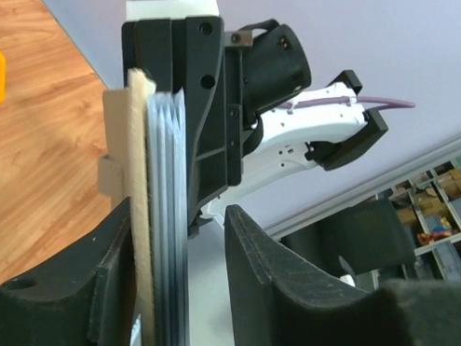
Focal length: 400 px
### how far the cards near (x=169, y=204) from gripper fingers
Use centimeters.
3.8 cm.

